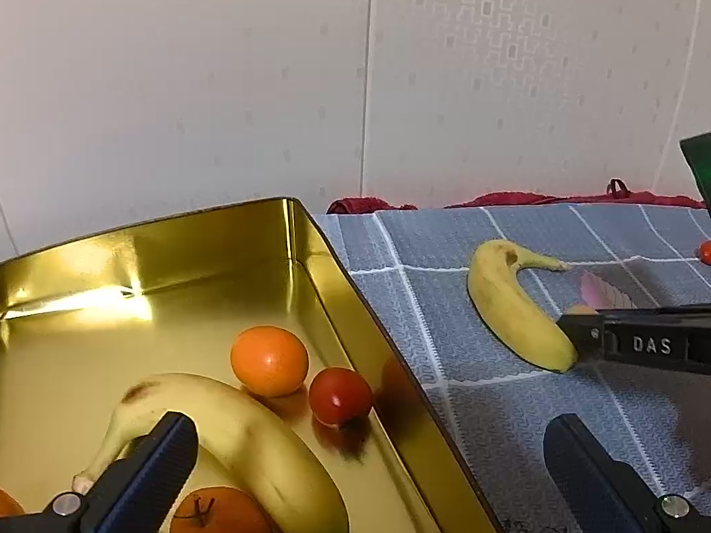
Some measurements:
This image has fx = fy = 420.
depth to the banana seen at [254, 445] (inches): 5.9
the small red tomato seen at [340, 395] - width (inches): 1.1
